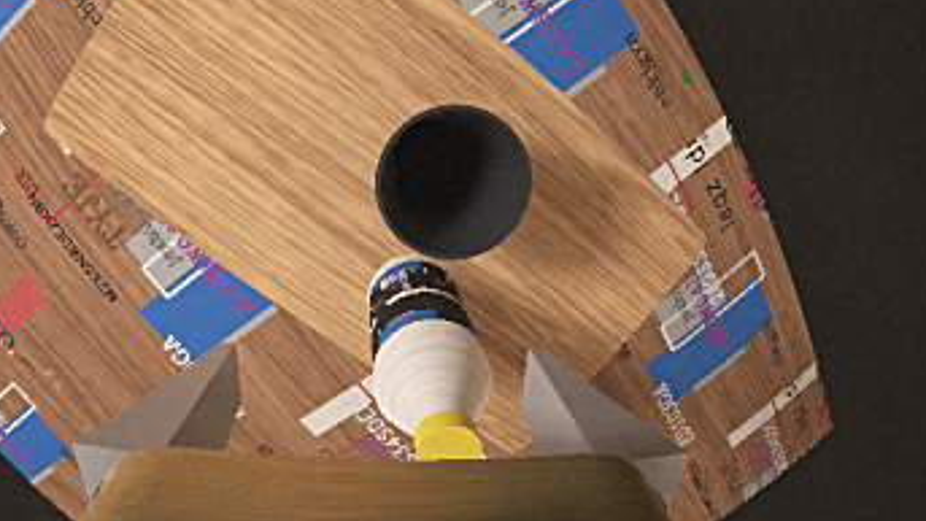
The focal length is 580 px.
**Is the cup seen at column 454, row 182 within a radius of 0.2 m around the gripper fingertips?
A) Yes
B) No**
B

**Give the along-axis distance from the fingertip plane to the bottle seen at column 427, row 357.
A) 0.034 m
B) 0.067 m
C) 0.256 m
D) 0.131 m**
D

**Is the spot at column 260, row 255 less than 0.6 m from where the fingers end?
A) Yes
B) No**
A

**Test item: indicate whether the spot at column 311, row 174 is located left or right of the gripper.
A) right
B) left**
B

**what's the forward distance to the spot at column 311, row 174 from the fingertips along the tool axis
A) 0.269 m
B) 0.143 m**
A

**Left of the end effector or right of it, where's the bottle seen at column 427, row 357?
A) right
B) left**
A

